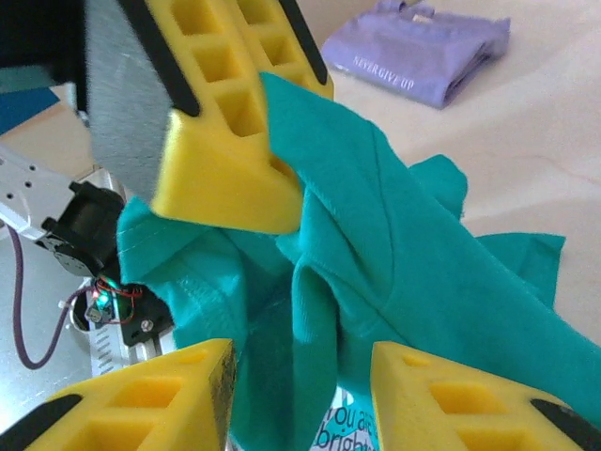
The axial distance from the jaws to the t-shirt at x=324, y=311 is 0.9 cm.
The TCP, moving up or down in the tool frame to center on the t-shirt at x=324, y=311, needs to go 0.8 cm up.
